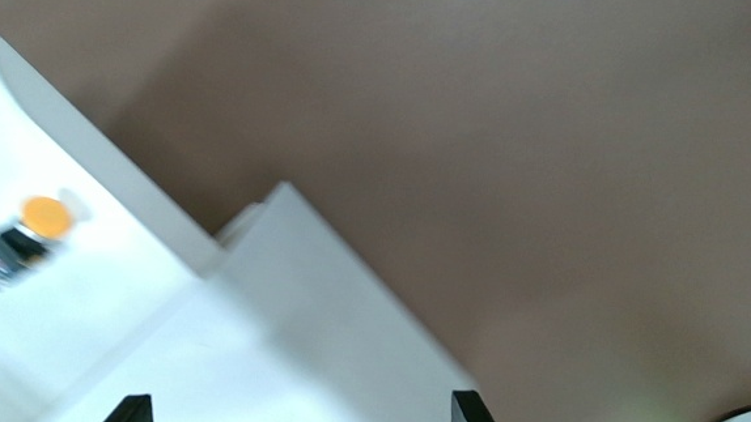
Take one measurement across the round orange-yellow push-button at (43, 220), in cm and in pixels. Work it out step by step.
True size ≈ 2.8 cm
Opposite edges: (35, 233), (56, 202)
Apparent size = sqrt((56 - 35)^2 + (233 - 202)^2) = 37 px
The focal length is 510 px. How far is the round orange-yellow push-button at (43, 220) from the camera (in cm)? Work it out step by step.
Depth = focal length * true size / apparent size = 510 * 2.8 / 37 = 38.6 cm
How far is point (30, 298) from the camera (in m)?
0.426
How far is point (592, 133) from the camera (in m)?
0.541
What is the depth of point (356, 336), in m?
0.433
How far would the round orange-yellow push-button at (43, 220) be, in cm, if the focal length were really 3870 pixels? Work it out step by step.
Depth = focal length * true size / apparent size = 3870 * 2.8 / 37 = 292.9 cm
